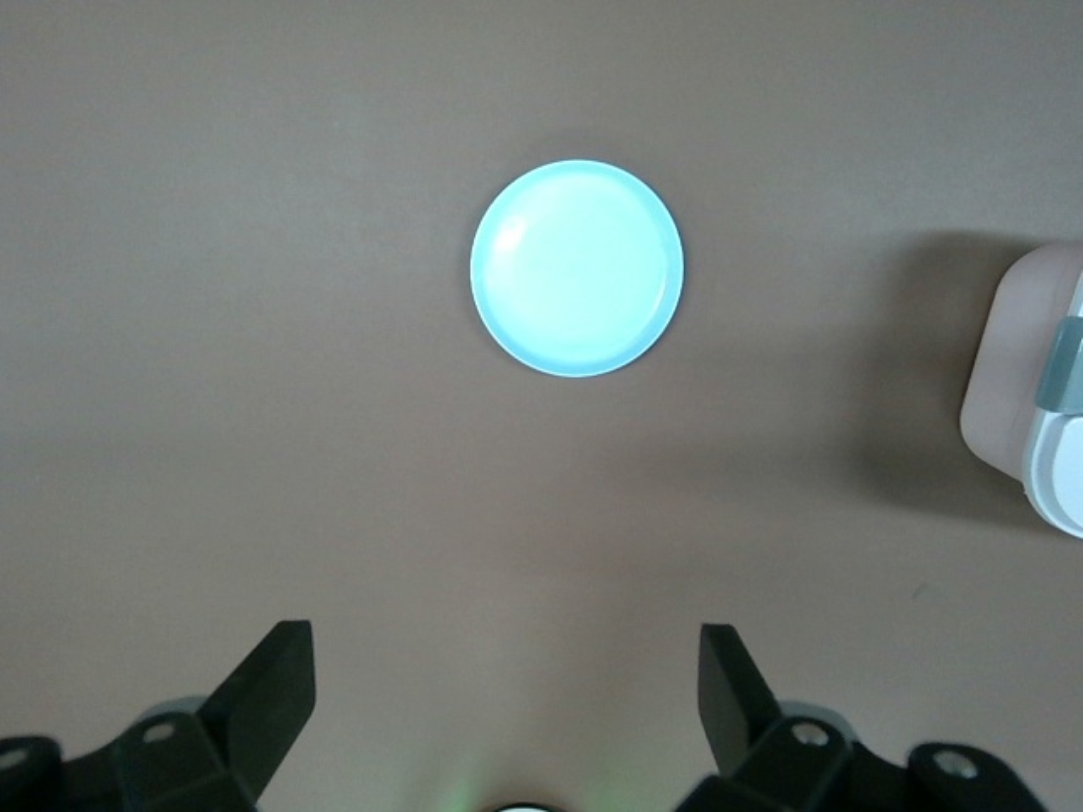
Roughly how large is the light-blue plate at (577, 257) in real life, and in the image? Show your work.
True size: about 18.5 cm
Opposite edges: (577, 161), (577, 376)
Apparent size = 376 - 161 = 215 px
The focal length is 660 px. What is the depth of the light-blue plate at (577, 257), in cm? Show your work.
Distance from the camera = focal length * true size / apparent size = 660 * 18.5 / 215 = 56.8 cm
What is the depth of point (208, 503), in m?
0.653
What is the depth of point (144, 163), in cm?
58.7
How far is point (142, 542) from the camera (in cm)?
66.5
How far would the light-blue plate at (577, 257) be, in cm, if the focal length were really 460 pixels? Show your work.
Distance from the camera = focal length * true size / apparent size = 460 * 18.5 / 215 = 39.6 cm
